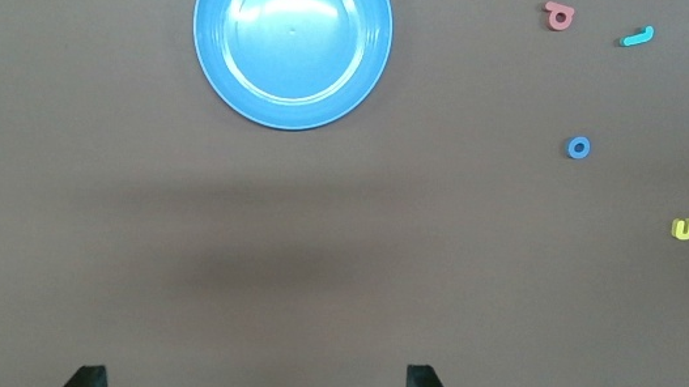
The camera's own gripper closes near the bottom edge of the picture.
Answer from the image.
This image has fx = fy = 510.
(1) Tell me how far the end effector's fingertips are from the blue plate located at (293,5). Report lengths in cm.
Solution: 42.6 centimetres
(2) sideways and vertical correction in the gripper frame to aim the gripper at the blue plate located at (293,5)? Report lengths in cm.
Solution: right 1.3 centimetres; up 21.2 centimetres
